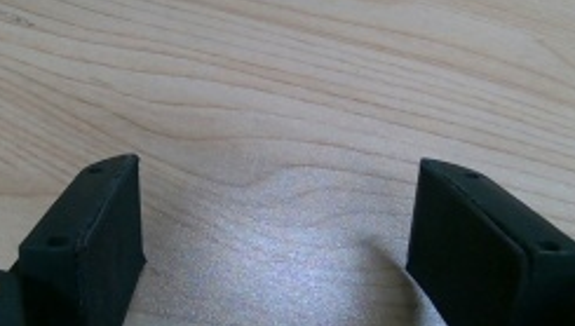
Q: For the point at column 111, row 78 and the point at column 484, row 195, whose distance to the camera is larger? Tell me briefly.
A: The farther one is the point at column 111, row 78.
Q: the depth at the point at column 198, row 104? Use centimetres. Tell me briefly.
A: 12.9 cm or so.
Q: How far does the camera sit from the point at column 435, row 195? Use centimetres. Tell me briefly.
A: Approximately 8.9 cm.
